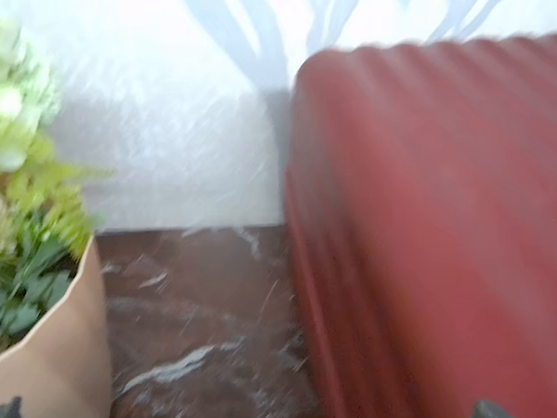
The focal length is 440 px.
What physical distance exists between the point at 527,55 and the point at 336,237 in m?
0.208

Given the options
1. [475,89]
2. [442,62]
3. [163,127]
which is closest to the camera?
[475,89]

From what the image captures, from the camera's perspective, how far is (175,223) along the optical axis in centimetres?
57.0

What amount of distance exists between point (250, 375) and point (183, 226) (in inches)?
8.50

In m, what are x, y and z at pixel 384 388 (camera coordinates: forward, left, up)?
(0.208, -0.046, -0.074)

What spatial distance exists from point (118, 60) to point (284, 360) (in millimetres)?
335

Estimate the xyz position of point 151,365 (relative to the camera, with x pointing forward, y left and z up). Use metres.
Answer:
(0.420, 0.122, -0.138)

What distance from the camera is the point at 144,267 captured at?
0.513m

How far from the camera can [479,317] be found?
6.68 inches

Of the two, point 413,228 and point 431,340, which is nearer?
point 431,340

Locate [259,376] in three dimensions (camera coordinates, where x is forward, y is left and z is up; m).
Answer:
(0.417, 0.020, -0.142)

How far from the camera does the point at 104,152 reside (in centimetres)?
51.9

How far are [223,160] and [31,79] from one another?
31.6 cm

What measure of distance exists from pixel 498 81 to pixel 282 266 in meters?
0.294

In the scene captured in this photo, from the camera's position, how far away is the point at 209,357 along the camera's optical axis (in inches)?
16.87

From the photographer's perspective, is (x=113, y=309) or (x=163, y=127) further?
(x=163, y=127)

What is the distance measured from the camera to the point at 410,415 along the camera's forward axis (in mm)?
185

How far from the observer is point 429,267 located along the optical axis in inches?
7.48

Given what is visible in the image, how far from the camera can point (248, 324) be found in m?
0.457

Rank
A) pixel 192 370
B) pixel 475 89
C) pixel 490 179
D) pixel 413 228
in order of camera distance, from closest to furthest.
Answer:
pixel 413 228, pixel 490 179, pixel 475 89, pixel 192 370

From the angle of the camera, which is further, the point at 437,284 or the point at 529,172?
the point at 529,172

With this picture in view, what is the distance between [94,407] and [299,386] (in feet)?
0.579

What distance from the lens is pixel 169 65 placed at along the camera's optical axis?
46.6 centimetres
